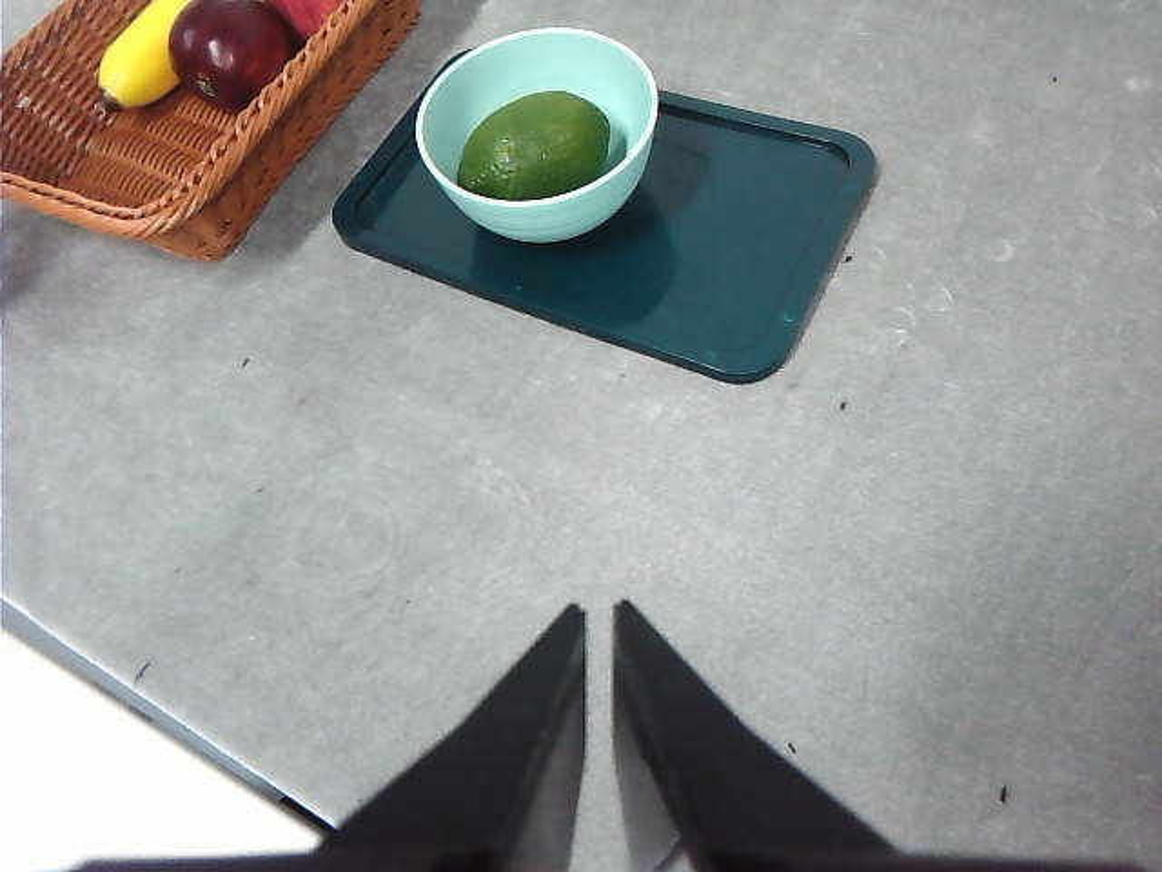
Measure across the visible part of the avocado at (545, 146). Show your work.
Physical size ≈ 7.0 cm
Edges: (465, 146), (607, 146)
Apparent size = 607 - 465 = 142 px
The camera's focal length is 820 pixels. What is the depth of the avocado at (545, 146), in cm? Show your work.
Distance = focal length × physical size / apparent size = 820 × 7.0 / 142 = 40.4 cm
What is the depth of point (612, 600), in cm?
34.3
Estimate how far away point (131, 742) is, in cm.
34.0
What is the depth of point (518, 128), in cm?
39.4
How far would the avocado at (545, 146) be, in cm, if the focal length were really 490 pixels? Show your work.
Distance = focal length × physical size / apparent size = 490 × 7.0 / 142 = 24.2 cm
